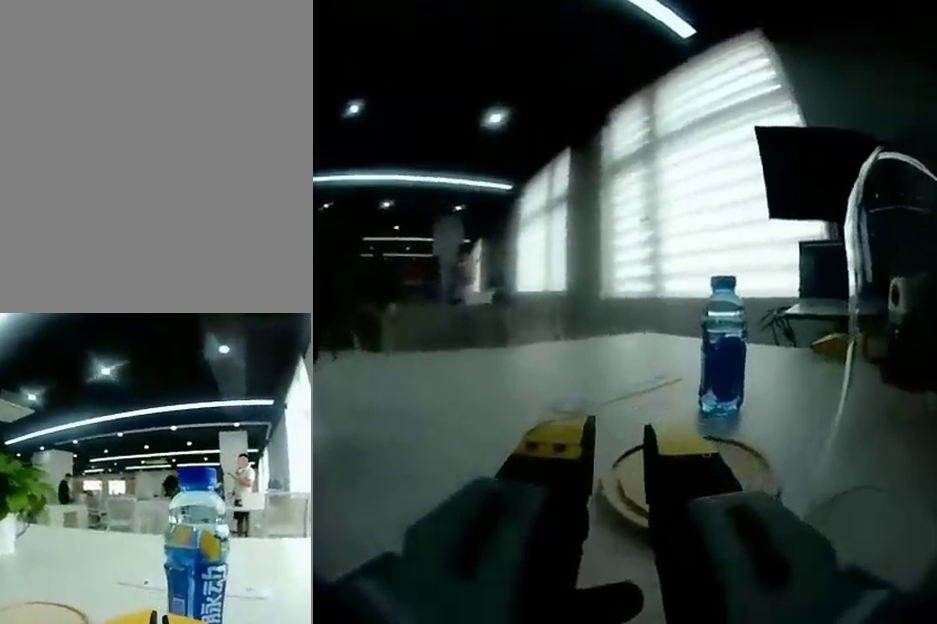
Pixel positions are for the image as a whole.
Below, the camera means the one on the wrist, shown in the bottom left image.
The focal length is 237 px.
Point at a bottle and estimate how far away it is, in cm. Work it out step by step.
Pixel: (196, 547)
Endpoints: (164, 545), (229, 548)
Size in the image = √((229 − 164)² + (548 − 545)²) = 65 px
Real size ≈ 6.5 cm
Distance from the camera = focal length × real size / size in the image = 237 × 6.5 / 65 = 23.7 cm
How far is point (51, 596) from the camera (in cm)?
36.4
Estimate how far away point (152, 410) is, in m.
4.10
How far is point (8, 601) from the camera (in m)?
0.32
